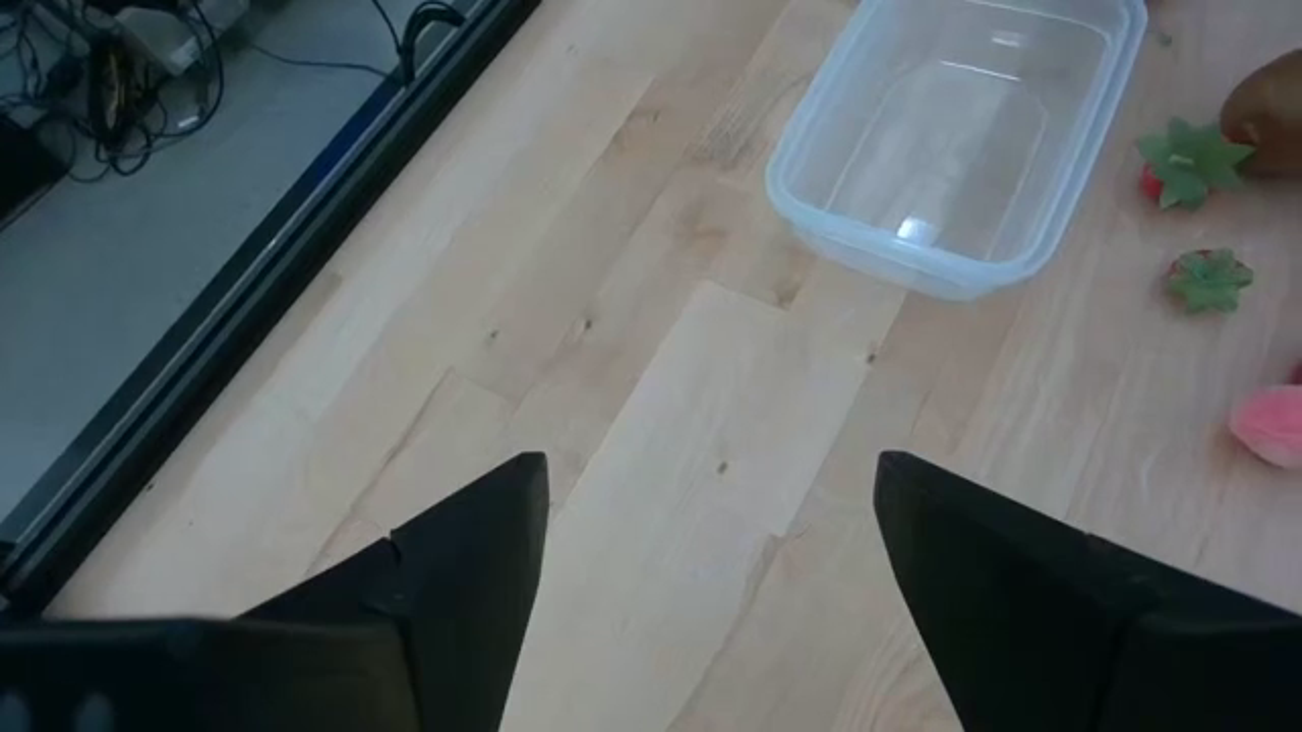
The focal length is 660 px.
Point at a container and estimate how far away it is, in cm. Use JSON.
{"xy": [932, 161], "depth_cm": 33.9}
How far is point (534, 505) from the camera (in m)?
0.096
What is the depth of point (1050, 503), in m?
0.265
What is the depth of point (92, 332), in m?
1.548
